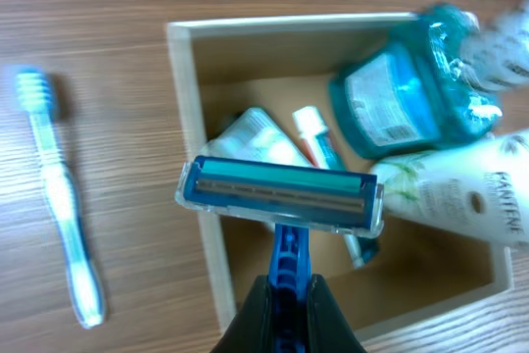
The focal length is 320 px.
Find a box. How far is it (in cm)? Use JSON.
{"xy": [263, 62], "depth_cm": 23.0}
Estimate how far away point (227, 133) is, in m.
0.230
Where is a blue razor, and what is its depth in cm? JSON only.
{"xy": [299, 197], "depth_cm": 8.3}
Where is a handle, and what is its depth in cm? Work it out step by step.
Pixel: (86, 290)
Opposite edges: (54, 163), (94, 325)
Size in pixels = √((94 − 54)² + (325 − 163)²) = 167 px
Real size ≈ 12.1 cm
Distance = focal length × real size ÷ size in pixels = 320 × 12.1 ÷ 167 = 23.2 cm
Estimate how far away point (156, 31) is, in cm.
24.9
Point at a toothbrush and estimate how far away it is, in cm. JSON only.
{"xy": [33, 92], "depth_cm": 21.1}
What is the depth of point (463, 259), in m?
0.235
